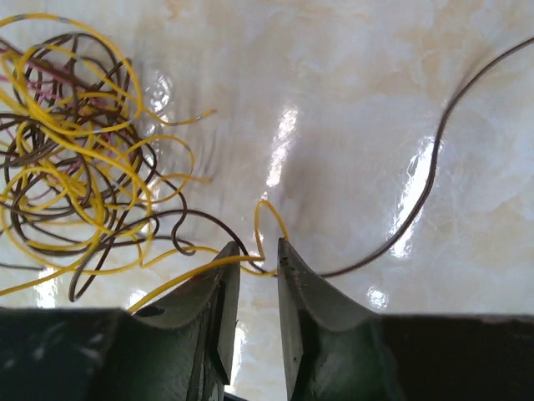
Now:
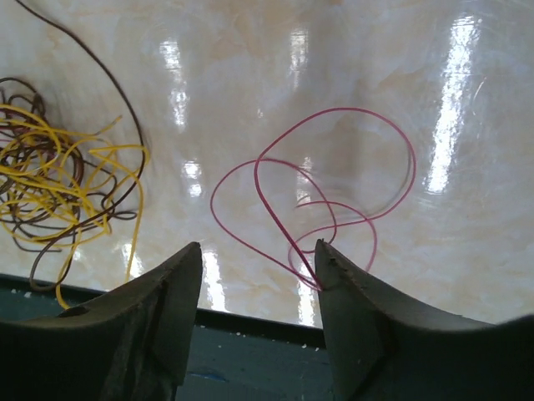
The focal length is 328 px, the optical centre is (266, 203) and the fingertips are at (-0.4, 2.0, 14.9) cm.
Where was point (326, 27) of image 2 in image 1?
out of view
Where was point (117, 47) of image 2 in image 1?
[257, 40]
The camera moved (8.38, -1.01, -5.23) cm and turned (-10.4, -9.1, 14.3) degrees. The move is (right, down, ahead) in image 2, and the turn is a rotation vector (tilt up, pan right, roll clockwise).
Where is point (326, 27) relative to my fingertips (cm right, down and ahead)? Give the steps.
Same point in image 1: out of view, so can't triangulate
Depth by eye: about 15.6 cm
Right of the camera = (x - centre x) * depth / focal length = (326 - 266) * 15.6 / 328 = 2.9 cm
Down from the camera = (y - centre y) * depth / focal length = (27 - 203) * 15.6 / 328 = -8.4 cm
From the fingertips = (right, down, depth) - fingertips = (2.9, -8.4, 15.6) - (-0.4, 2.0, 14.9) = (3.3, -10.4, 0.7) cm
If I closed now, would that point be between the fingertips? no
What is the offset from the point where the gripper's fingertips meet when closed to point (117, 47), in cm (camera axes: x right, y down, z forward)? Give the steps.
Same point in image 1: (257, 40)
Lens distortion: small
Without the rotation = (257, 40) rotated by (10.4, 9.1, -14.3) degrees = (258, -40)
Shift in x = 258 - 117 = 141 px
Pixels from centre = 258 - 266 = -8 px
Depth = (focal length * move right - pixels from centre * move ahead) / shift = (328 * 8.38 - (-8) * (-5.23)) / 141 = (2748.64 - 41.84) / 141 = 2706.8 / 141 = 19.2 cm
Right of the camera: about -8.9 cm
Down from the camera: about -9.3 cm
From the fingertips = (right, down, depth) - fingertips = (-8.9, -9.3, 19.2) - (-0.4, 2.0, 14.9) = (-8.5, -11.3, 4.3) cm
If I closed now, would that point be between the fingertips? no
